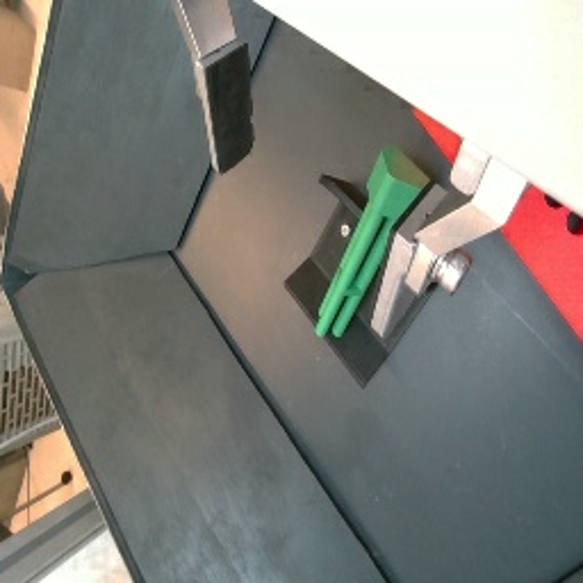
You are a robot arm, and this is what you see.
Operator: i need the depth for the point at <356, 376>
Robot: It's 35.9 centimeters away.
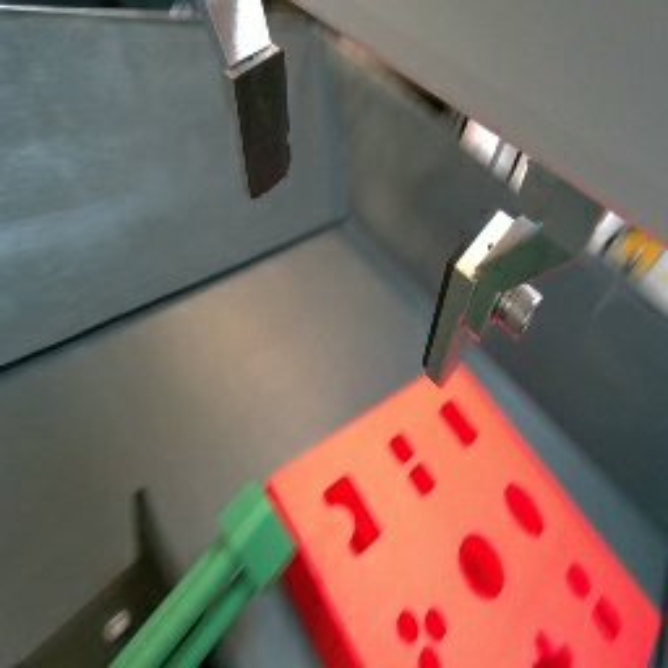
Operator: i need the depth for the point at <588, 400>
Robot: It's 46.1 centimeters away.
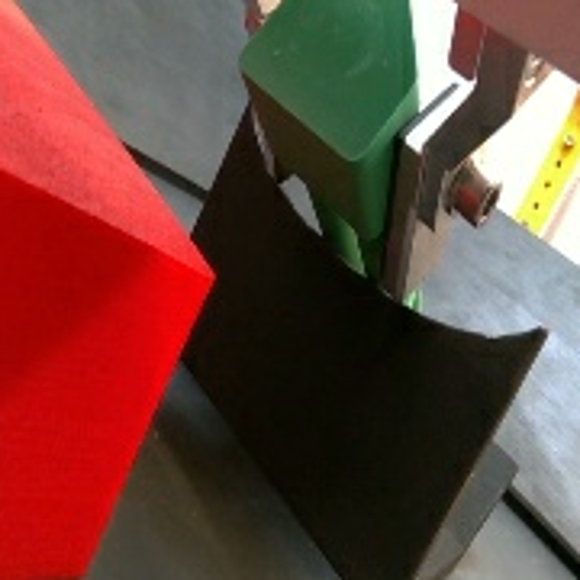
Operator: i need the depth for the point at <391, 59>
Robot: It's 11.2 centimeters away.
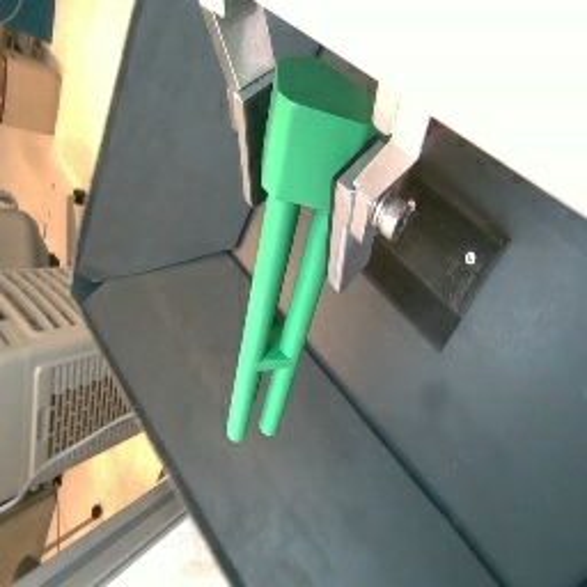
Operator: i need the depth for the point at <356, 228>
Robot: It's 10.5 centimeters away.
